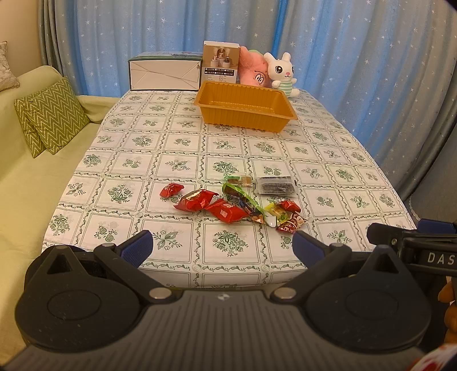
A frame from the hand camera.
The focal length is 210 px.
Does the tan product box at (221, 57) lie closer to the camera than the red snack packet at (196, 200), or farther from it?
Farther.
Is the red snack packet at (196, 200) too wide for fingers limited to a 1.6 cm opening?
Yes.
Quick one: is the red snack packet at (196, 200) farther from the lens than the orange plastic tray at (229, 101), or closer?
Closer.
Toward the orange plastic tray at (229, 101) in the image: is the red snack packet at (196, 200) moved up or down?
Up.
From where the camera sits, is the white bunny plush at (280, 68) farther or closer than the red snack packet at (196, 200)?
Farther.
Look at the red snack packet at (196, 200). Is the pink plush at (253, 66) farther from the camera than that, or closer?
Farther.
